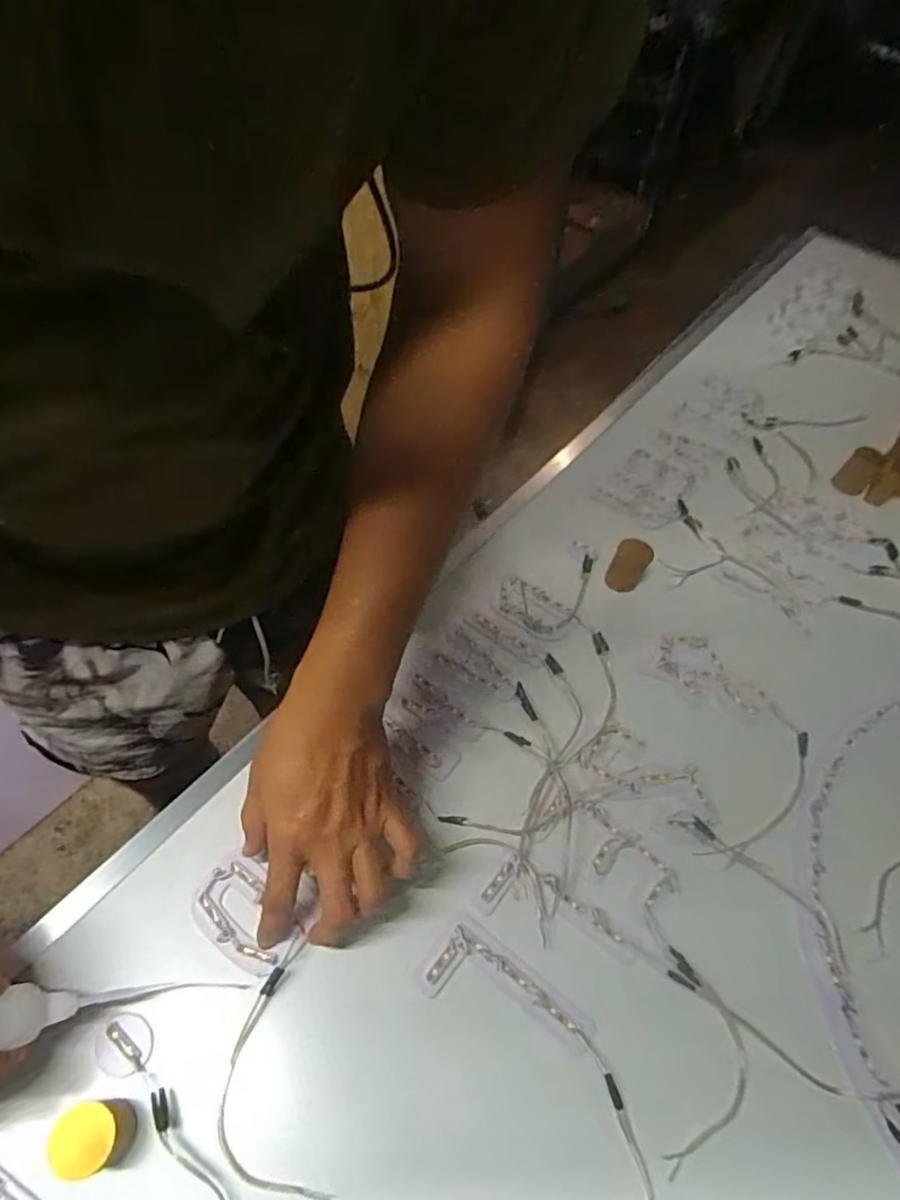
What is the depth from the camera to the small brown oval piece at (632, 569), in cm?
59.9
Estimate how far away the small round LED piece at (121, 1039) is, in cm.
38.7
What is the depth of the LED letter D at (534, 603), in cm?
57.9
